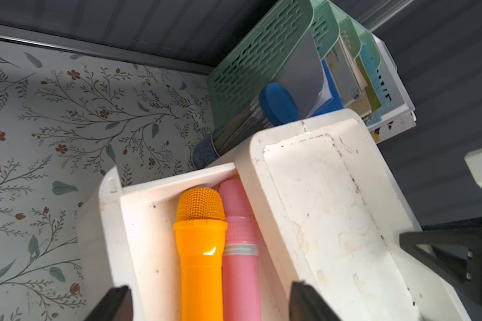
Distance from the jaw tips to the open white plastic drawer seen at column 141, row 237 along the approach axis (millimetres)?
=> It's 123 mm.
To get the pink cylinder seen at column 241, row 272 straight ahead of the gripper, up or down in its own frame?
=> The gripper should go down.
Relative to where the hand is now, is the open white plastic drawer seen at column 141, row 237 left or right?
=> The answer is left.
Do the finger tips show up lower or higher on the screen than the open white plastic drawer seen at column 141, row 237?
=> In the photo, the finger tips appear lower than the open white plastic drawer seen at column 141, row 237.
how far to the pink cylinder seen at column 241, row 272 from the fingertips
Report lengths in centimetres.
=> Looks like 16.8 cm.
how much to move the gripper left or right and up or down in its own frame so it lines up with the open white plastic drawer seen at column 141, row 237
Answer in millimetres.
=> Shift 58 mm left and 95 mm down.
